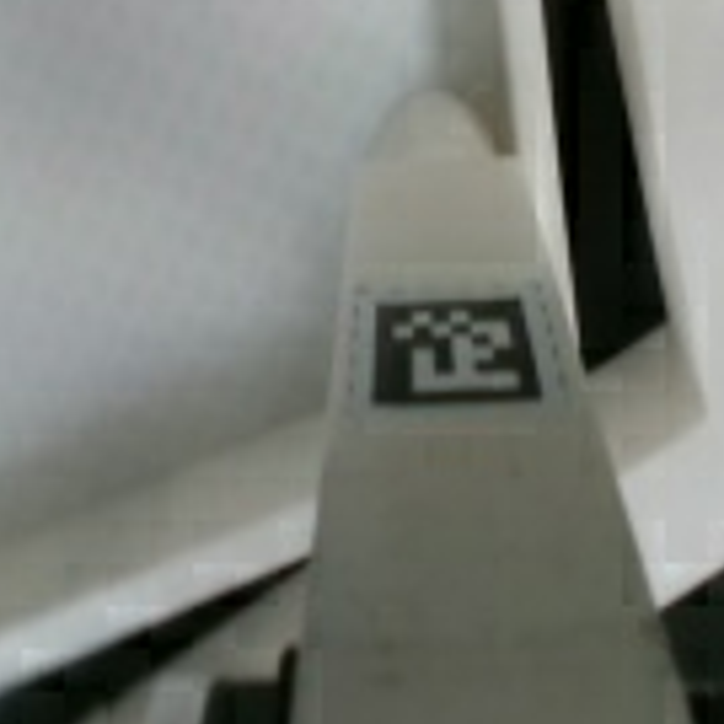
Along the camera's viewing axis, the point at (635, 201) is 7.3 inches out.
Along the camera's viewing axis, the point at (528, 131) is 7.0 inches out.
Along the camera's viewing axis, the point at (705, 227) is 6.3 inches out.
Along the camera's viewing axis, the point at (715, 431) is 6.6 inches out.
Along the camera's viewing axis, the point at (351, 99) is 7.2 inches out.
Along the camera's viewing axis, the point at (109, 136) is 7.5 inches out.
